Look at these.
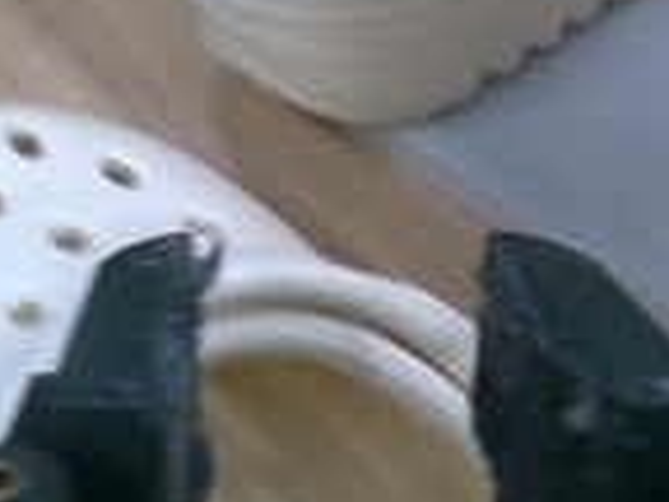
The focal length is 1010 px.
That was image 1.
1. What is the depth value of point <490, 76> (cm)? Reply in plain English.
Looks like 28 centimetres.
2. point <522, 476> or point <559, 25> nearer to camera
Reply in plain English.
Point <522, 476> sits closer.
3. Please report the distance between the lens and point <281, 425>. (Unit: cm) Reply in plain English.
Depth: 22 centimetres.
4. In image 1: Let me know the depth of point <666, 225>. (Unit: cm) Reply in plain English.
Roughly 25 centimetres from the viewpoint.
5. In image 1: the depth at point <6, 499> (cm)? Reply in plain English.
Somewhere near 7 centimetres.
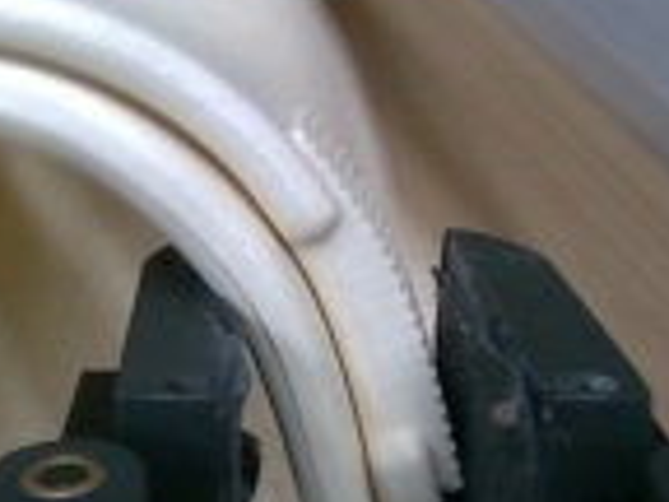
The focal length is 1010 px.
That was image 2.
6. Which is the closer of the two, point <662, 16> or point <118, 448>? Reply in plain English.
That's point <118, 448>.
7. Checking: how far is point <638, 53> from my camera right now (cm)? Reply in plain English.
Somewhere near 19 centimetres.
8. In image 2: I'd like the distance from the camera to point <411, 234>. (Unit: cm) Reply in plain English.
It's 19 centimetres away.
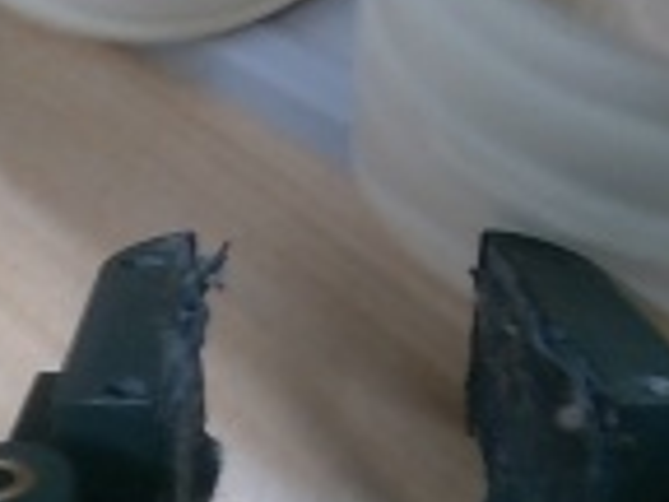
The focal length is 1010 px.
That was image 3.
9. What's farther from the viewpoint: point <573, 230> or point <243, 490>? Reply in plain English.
Point <243, 490> is the more distant one.
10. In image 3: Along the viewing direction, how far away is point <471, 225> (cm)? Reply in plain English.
I'd say 11 centimetres.
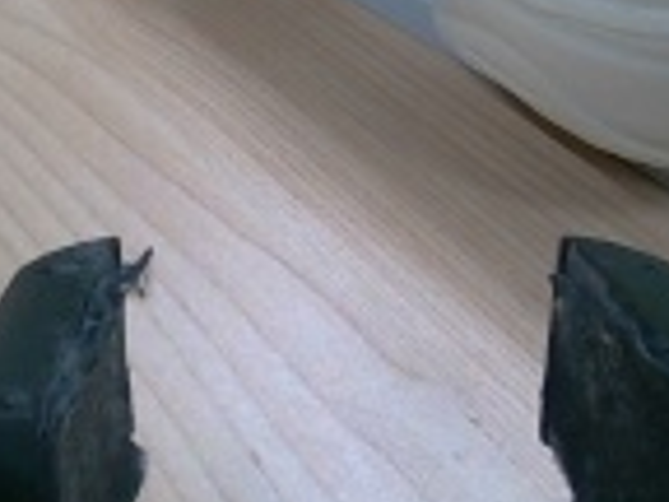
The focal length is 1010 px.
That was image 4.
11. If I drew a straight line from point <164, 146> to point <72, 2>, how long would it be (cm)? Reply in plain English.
About 6 centimetres.
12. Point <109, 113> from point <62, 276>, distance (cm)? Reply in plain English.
Straight line: 16 centimetres.
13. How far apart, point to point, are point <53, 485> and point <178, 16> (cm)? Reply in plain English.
Roughly 20 centimetres.
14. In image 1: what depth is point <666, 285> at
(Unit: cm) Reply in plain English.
Approximately 23 centimetres.
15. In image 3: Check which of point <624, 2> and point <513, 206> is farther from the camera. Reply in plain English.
Point <624, 2>, it's more distant.
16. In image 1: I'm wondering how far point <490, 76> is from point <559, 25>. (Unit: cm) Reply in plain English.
It's about 2 centimetres.
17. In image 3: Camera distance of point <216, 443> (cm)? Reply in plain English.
14 centimetres.
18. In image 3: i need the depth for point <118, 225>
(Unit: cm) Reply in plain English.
Roughly 16 centimetres from the viewpoint.
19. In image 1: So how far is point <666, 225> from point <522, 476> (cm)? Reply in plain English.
Just about 17 centimetres.
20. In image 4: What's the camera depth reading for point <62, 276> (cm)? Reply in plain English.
9 centimetres or so.
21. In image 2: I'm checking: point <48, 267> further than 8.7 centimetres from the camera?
yes
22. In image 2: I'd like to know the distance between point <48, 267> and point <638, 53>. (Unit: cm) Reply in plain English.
Approximately 12 centimetres.
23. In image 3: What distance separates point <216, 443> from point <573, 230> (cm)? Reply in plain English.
That's roughly 7 centimetres.
